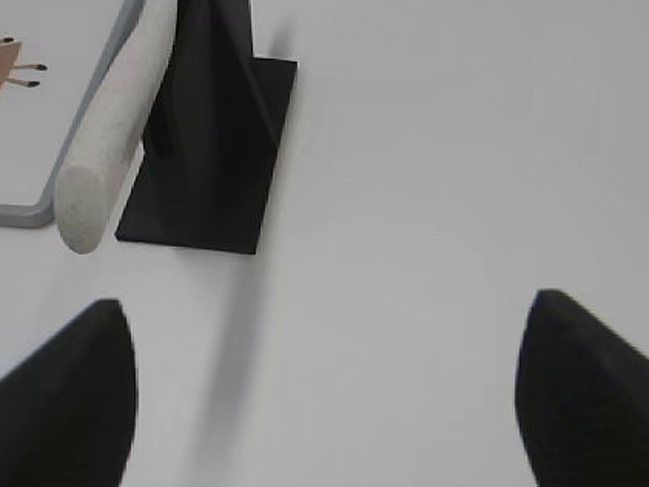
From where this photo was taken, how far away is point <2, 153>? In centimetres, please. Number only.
44.6
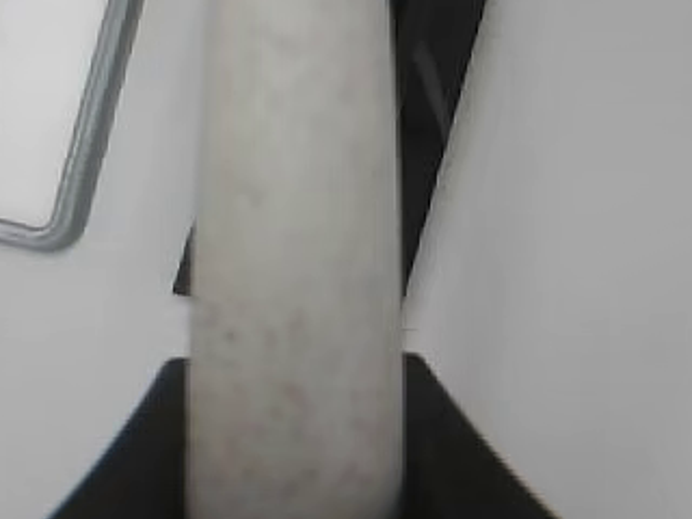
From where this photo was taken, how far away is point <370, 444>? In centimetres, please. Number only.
9.3
